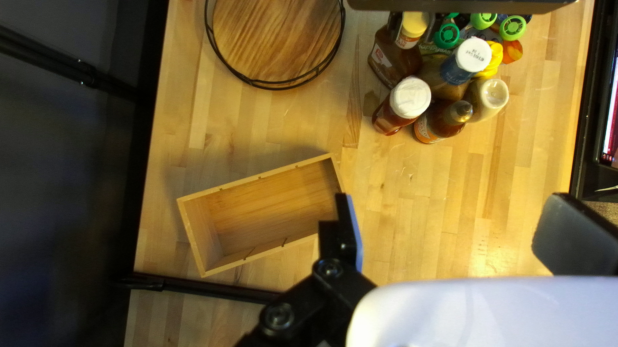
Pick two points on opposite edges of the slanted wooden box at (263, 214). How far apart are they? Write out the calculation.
True size ≈ 26.5 cm
Endpoints: (188, 238), (342, 190)
Size in pixels = √((342 − 188)² + (238 − 190)²) = 161 px
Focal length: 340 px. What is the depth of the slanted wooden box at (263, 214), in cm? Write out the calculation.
Distance from the camera = focal length × true size ÷ size in pixels = 340 × 26.5 ÷ 161 = 56.0 cm
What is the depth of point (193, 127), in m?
0.626
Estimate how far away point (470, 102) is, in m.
0.498
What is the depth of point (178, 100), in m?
0.627
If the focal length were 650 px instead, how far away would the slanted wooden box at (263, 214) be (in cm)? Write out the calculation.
Distance from the camera = focal length × true size ÷ size in pixels = 650 × 26.5 ÷ 161 = 107.0 cm
